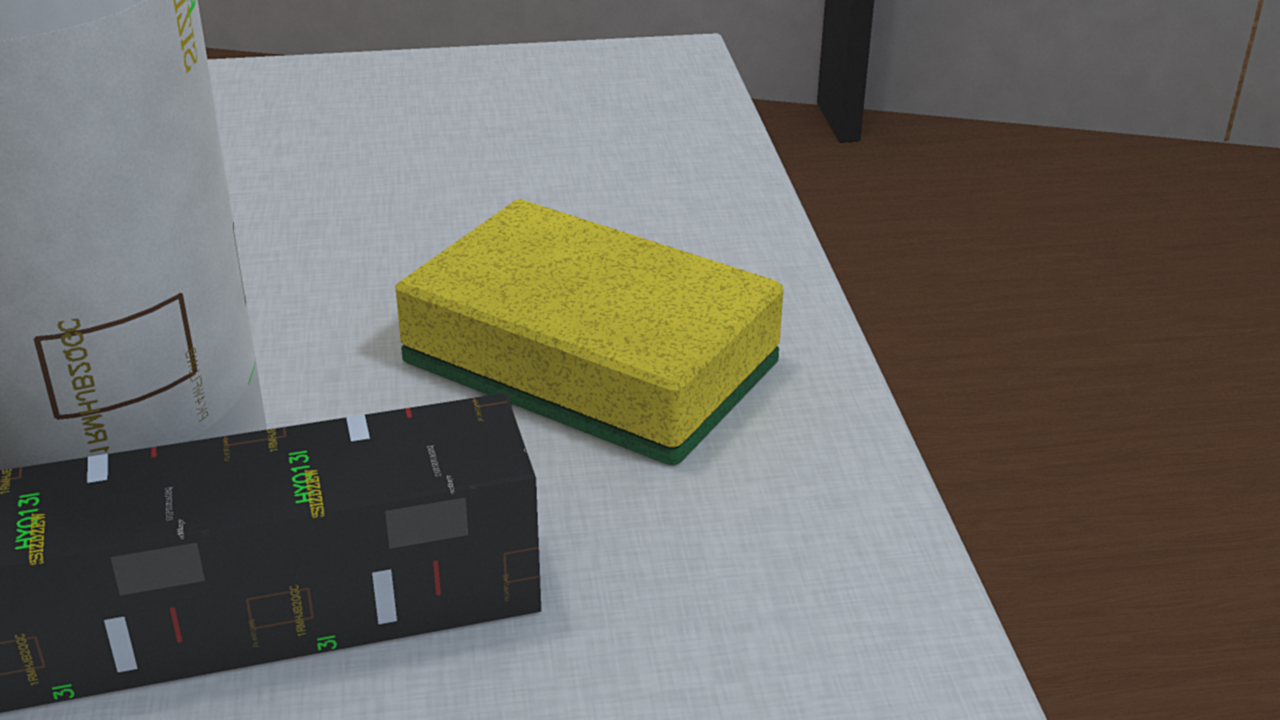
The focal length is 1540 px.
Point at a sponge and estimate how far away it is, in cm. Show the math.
Pixel: (592, 327)
Edges: (415, 270), (755, 383)
Apparent span = sqrt((755 - 415)**2 + (383 - 270)**2) = 358 px
Real span ~ 11.2 cm
Depth = focal length * real span / apparent span = 1540 * 11.2 / 358 = 48.2 cm
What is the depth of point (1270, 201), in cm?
239.0
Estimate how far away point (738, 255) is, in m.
0.554
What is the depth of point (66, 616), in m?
0.362
